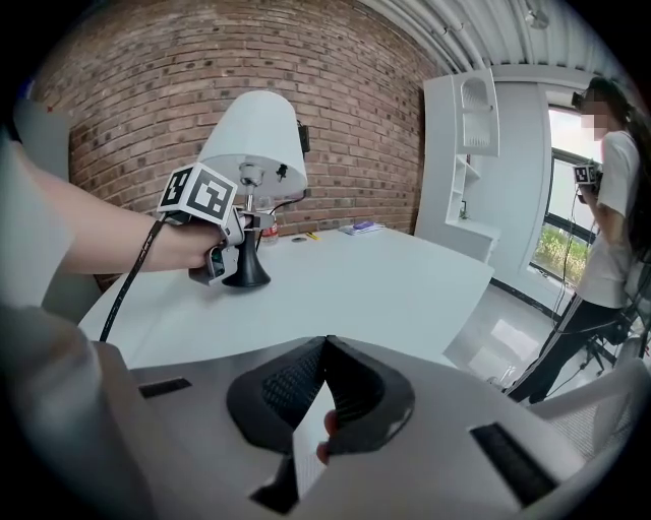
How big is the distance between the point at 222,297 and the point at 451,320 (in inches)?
16.79

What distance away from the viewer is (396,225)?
3.744 ft

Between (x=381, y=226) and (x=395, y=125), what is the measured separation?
2.502 feet

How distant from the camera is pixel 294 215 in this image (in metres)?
0.731

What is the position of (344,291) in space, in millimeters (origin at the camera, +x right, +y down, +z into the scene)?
(34, 62, 293)

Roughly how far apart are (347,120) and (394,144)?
395mm

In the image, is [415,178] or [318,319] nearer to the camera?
[318,319]

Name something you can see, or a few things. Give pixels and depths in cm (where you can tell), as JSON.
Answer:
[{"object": "red-brown brick wall", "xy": [356, 122], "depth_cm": 67.1}, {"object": "bright window", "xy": [560, 193]}]

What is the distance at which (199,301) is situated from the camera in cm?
25.0

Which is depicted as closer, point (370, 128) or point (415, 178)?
point (370, 128)

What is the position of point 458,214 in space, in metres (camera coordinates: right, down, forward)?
(1.146, -0.395, 1.077)

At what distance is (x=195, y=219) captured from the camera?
0.559 feet

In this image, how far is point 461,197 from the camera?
38.96 inches

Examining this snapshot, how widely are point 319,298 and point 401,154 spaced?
115.6 cm

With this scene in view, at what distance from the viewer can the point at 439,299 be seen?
0.865 feet

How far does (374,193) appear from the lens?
0.916 meters

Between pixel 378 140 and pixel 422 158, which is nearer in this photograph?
pixel 378 140

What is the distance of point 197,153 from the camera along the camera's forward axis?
1.395 feet
